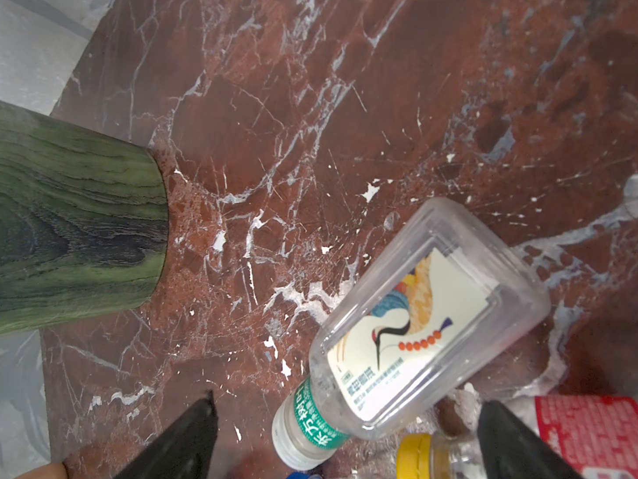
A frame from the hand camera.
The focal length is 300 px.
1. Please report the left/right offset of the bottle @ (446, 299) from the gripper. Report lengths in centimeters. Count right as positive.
3.9
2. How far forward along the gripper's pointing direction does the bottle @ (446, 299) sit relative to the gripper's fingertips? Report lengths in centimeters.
2.6
